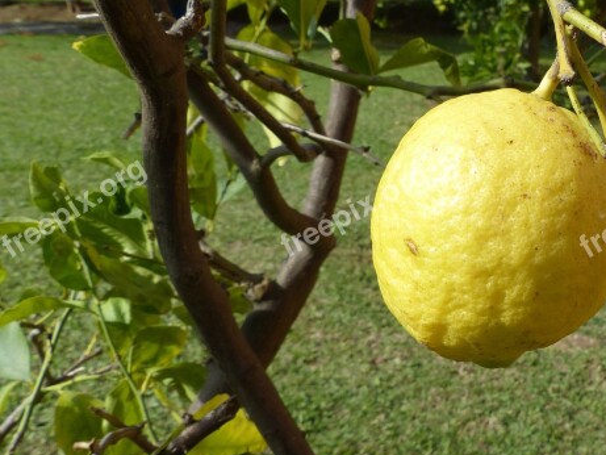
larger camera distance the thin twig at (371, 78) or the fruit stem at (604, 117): thin twig
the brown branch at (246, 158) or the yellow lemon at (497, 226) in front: yellow lemon
